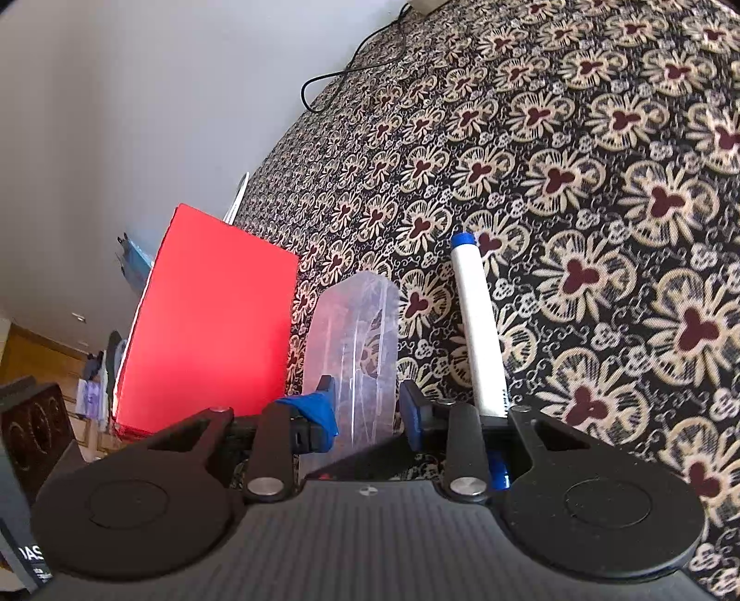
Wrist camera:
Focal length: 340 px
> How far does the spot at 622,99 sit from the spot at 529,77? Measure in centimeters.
6.7 cm
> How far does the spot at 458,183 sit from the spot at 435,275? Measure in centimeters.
5.5 cm
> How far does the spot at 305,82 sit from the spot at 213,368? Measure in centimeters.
49.7 cm
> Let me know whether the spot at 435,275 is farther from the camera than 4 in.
Yes
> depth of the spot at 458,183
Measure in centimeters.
17.9 cm
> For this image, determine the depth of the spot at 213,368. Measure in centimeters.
23.2 cm
